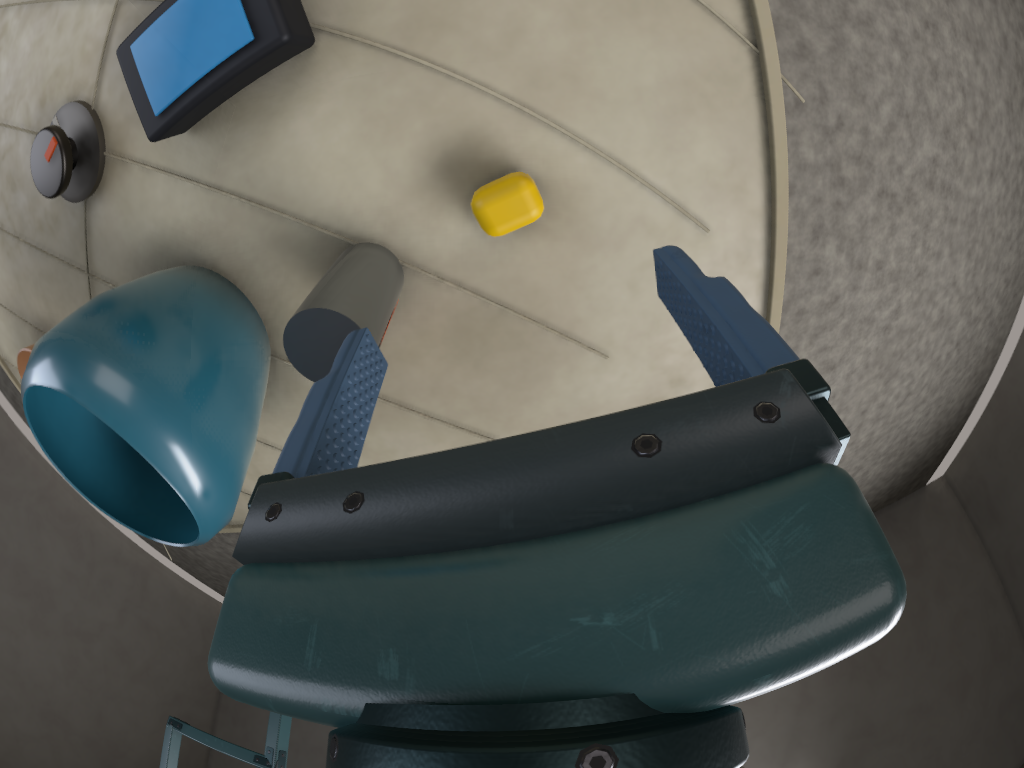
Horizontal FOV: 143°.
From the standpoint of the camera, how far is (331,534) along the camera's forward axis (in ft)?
0.205

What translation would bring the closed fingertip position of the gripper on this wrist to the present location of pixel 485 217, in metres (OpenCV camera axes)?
(-0.016, -0.075, 0.090)

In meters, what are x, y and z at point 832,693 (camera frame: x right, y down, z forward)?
(2.111, 2.038, 1.541)

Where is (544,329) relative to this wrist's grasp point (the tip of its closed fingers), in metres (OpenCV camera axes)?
(0.027, -0.016, 0.182)

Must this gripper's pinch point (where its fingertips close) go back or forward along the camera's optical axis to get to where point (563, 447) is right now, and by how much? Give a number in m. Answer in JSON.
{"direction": "back", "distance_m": 0.086}

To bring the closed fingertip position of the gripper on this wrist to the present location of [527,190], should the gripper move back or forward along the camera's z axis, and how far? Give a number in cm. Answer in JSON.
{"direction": "forward", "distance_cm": 8.0}

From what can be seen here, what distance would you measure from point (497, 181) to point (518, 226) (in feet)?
0.106

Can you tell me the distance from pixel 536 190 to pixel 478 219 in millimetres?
41

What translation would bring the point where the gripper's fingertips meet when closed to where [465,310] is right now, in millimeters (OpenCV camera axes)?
(-36, -30, 169)

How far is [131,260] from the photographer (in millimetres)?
256

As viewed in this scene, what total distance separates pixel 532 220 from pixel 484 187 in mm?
38

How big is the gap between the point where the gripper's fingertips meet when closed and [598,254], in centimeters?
16.9

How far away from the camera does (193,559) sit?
7.822 feet

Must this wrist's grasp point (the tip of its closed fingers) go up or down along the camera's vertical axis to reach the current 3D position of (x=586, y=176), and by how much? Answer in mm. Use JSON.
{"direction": "up", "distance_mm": 113}

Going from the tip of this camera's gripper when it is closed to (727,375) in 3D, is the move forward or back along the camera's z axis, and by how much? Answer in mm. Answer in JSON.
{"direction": "back", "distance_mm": 57}

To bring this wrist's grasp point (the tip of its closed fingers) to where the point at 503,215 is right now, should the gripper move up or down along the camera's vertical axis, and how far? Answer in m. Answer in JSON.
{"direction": "up", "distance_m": 0.076}

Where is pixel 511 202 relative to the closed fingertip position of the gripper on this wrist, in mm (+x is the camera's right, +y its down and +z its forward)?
(0, -82, 83)

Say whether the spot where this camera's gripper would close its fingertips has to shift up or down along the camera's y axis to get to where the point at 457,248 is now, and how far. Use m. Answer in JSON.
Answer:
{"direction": "up", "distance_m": 0.070}

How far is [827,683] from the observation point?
1.610 metres

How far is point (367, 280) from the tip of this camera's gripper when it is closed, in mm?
130
